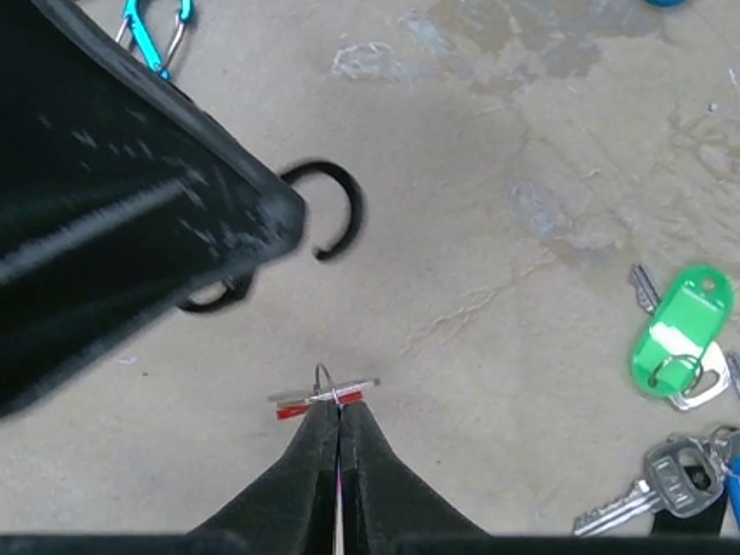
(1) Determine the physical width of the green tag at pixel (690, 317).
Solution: 2.0 centimeters
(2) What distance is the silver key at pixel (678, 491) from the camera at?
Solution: 23.2 centimeters
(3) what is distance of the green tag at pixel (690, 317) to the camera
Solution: 23.2 centimeters
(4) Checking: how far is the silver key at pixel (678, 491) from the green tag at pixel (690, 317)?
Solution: 6.0 centimeters
